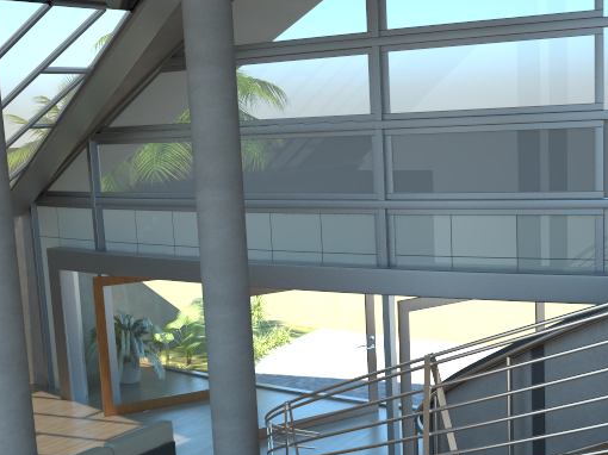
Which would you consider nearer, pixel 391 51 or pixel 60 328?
pixel 391 51

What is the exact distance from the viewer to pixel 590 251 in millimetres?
10791

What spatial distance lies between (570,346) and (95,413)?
10099 millimetres

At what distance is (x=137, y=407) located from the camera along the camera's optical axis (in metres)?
14.9

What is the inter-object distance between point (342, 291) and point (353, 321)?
6.36 ft

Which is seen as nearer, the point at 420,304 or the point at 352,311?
the point at 420,304

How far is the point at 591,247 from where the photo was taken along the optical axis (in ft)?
35.4

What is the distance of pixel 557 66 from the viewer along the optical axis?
10.8 m

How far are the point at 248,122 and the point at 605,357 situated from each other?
7763 millimetres

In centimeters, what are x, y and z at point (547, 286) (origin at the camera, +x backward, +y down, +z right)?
(-1075, 60, 250)

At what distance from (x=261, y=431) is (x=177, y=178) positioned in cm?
347

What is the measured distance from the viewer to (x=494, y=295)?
11.1 meters

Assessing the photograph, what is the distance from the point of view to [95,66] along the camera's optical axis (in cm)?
1276

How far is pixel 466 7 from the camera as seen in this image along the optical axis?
1119cm

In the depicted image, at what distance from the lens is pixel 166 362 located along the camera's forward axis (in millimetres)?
15061

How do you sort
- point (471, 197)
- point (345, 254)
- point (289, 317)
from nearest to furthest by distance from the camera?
point (471, 197), point (345, 254), point (289, 317)

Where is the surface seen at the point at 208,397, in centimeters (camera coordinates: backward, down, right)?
(-1538, 249, -141)

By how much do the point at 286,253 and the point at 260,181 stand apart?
3.06ft

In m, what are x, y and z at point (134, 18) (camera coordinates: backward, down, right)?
(-11.97, -2.30, -1.87)

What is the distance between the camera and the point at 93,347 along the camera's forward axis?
17408 mm

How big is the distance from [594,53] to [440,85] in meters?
1.67

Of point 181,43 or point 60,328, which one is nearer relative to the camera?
point 181,43

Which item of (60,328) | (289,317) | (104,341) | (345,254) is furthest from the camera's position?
(60,328)
